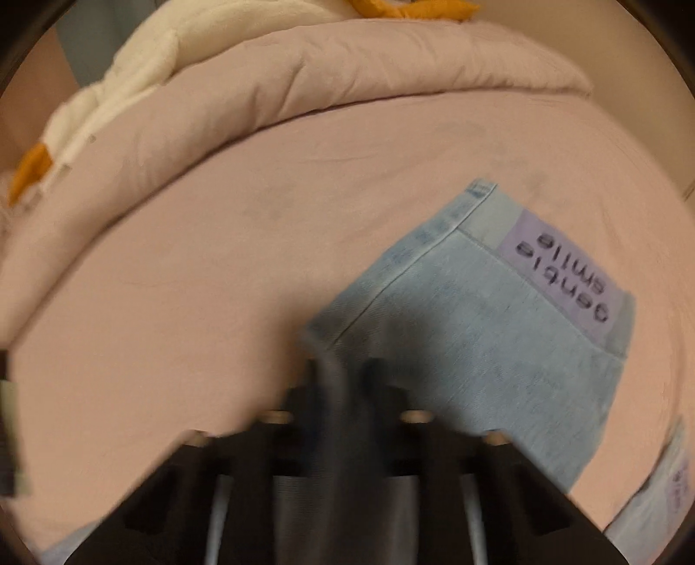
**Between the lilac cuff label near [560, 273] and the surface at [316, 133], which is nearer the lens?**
the lilac cuff label near [560, 273]

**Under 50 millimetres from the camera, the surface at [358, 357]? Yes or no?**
no

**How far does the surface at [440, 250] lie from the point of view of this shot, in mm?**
137 millimetres

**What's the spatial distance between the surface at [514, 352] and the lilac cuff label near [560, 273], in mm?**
65 millimetres

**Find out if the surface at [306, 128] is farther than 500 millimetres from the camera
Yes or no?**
no

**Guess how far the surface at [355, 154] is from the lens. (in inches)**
7 inches

